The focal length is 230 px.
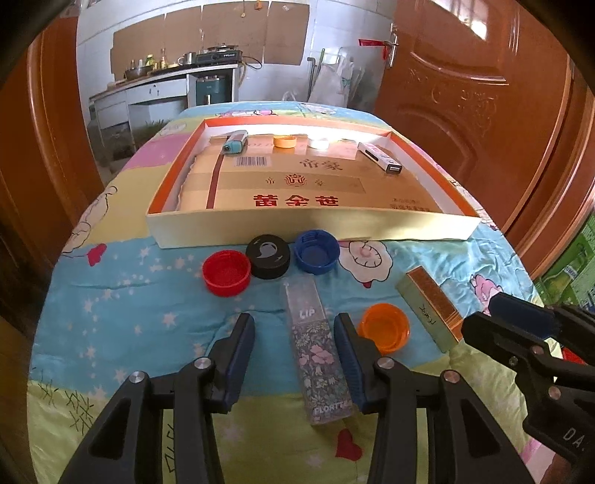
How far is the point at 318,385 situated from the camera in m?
0.091

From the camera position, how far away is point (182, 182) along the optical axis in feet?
0.635

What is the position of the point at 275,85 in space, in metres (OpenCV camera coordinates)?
(-0.170, -1.501, 1.542)

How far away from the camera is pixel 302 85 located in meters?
1.561

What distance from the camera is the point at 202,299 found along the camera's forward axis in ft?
0.425

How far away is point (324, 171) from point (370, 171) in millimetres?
65

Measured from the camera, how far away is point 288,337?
121 mm

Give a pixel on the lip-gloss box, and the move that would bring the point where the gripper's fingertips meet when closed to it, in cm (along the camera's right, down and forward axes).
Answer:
[319,354], offset (1.1, 0.9, -3.0)

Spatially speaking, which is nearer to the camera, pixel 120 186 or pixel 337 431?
pixel 337 431

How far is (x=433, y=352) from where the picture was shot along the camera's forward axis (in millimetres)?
119

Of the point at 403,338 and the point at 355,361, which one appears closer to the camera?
the point at 355,361

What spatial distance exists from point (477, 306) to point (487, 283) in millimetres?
40

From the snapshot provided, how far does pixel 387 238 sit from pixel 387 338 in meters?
0.089

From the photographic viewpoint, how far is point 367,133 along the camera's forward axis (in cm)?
31.4

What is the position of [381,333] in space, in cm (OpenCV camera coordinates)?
(5.0, 4.3, 12.2)

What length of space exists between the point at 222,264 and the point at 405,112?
952mm

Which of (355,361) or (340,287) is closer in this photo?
(355,361)

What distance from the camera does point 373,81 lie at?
1139 mm
